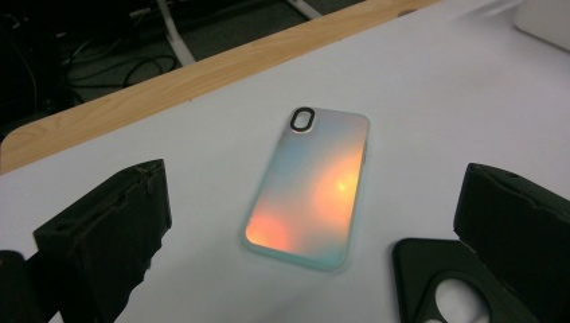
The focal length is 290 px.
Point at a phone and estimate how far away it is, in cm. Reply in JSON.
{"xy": [300, 221], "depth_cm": 21.9}
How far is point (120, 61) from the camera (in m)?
1.520
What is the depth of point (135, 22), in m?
1.678
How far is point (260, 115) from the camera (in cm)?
29.2
